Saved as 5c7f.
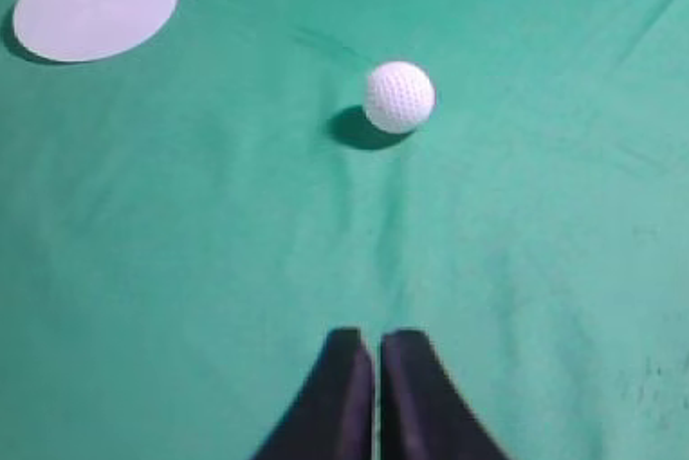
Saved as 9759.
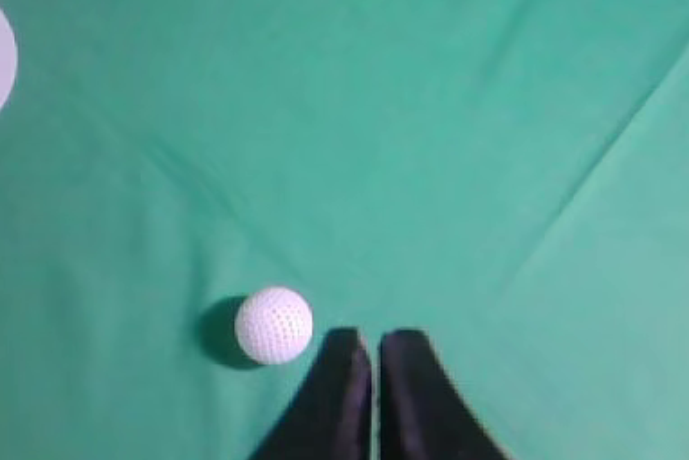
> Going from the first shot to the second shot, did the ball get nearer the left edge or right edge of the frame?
Left edge.
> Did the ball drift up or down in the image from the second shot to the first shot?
Up.
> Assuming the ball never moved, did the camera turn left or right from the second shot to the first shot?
Left.
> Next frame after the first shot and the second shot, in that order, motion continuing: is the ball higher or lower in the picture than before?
Lower.
